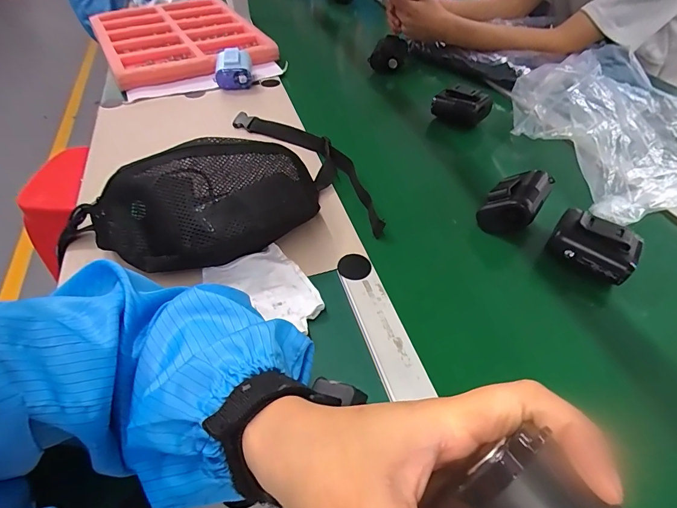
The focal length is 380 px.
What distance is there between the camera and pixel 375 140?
1.036 metres

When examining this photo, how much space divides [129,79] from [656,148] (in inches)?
37.30

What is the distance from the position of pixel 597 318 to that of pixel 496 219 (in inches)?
5.98

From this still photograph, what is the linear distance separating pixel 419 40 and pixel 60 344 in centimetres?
92.8

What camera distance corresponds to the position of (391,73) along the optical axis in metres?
0.866

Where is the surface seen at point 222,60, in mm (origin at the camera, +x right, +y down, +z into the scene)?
(-238, -398, 779)

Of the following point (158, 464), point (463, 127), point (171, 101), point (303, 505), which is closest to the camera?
point (303, 505)

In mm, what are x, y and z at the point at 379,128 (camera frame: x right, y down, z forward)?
(110, -332, 1008)

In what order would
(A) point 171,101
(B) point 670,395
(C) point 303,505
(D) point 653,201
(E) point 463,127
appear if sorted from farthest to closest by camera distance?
(A) point 171,101 > (E) point 463,127 > (D) point 653,201 > (B) point 670,395 > (C) point 303,505

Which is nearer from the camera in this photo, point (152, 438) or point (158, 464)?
point (152, 438)

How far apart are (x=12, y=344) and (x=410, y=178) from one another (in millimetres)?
990

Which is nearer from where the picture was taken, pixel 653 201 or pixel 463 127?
pixel 653 201

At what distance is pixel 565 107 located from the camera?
551 millimetres

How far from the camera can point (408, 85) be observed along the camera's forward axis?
2.909 ft

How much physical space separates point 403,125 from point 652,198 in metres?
0.584

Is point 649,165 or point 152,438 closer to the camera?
point 152,438

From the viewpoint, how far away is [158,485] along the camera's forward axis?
20.6 cm

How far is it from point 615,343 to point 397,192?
77.2 cm

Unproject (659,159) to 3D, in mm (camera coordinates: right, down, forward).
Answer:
(471, -138, 557)

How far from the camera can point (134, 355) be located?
25.0 cm

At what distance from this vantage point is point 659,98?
0.639 m

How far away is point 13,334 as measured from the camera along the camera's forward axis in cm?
19.7

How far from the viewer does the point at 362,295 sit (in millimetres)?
407
